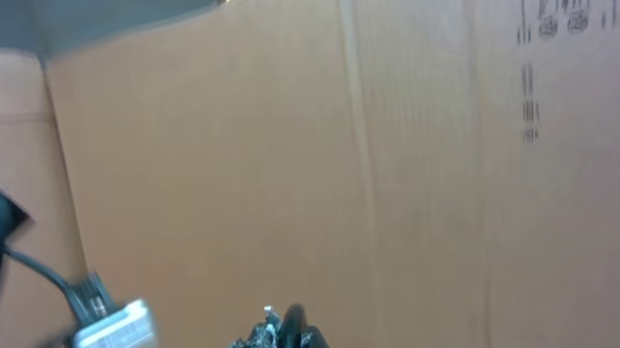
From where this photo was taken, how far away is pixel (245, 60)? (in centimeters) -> 60.4 cm
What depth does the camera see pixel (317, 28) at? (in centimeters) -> 54.3 cm
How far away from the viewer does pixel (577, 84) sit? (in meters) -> 0.417 m
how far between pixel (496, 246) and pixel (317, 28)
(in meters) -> 0.346 m
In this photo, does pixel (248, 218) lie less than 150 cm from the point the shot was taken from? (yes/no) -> yes
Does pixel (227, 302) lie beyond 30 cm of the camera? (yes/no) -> yes
